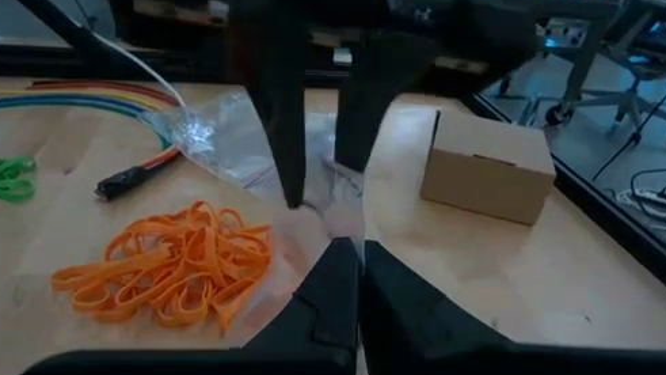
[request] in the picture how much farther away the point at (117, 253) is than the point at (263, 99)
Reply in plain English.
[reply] The point at (117, 253) is 112 millimeters farther back.
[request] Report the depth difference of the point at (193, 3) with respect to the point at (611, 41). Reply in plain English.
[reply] Roughly -2423 millimeters.
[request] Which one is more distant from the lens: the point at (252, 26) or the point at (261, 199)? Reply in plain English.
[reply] Looks like the point at (261, 199).
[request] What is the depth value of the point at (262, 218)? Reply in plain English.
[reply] I'd say 357 millimeters.
